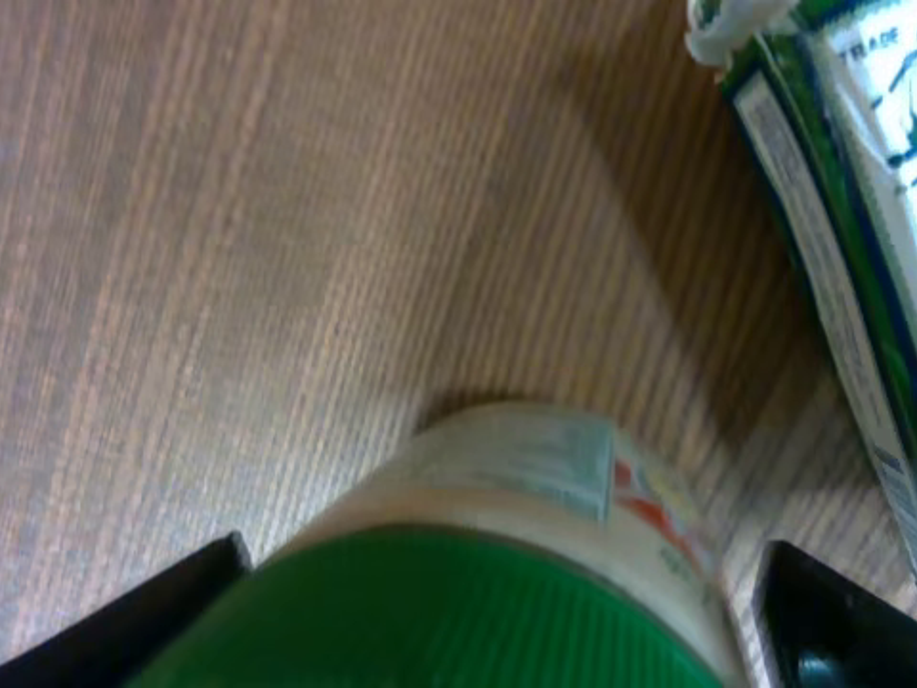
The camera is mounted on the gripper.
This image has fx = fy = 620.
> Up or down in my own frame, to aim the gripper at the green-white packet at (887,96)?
Up.
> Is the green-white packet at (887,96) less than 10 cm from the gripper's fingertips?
Yep.
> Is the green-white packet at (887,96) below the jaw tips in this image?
Nope.
